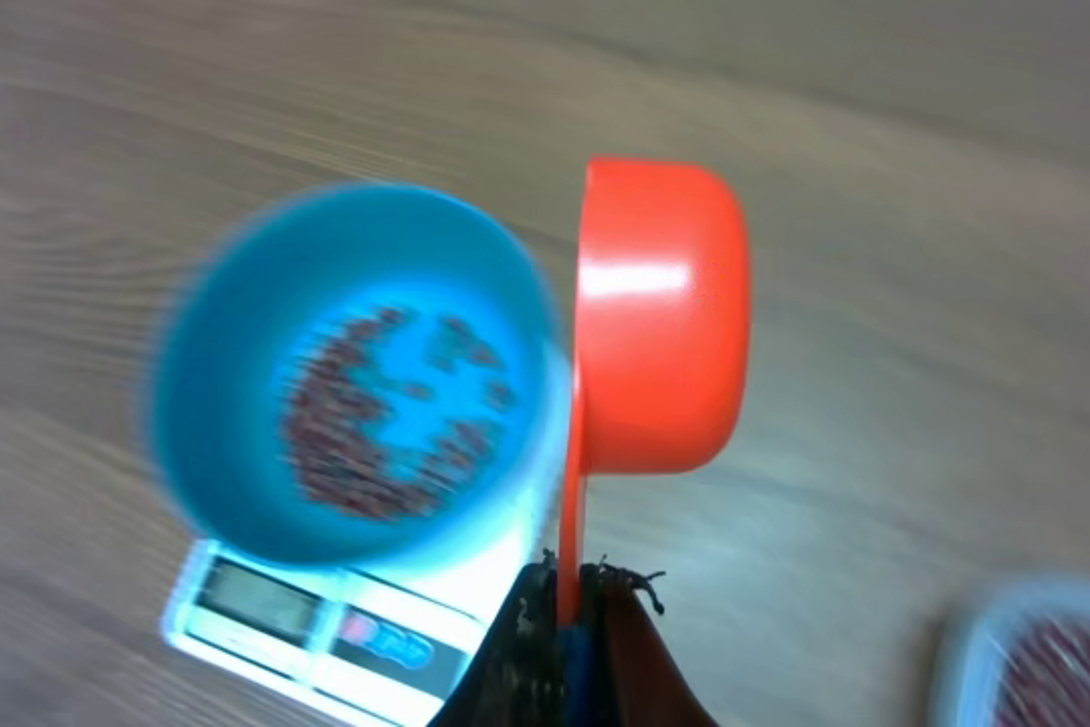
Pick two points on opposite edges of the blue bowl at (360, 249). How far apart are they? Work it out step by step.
Physical size ≈ 16.1 cm
Opposite edges: (167, 331), (534, 422)
Size in pixels = √((534 − 167)² + (422 − 331)²) = 378 px
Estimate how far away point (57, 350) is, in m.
0.39
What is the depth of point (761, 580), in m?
0.32
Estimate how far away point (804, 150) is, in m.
0.42
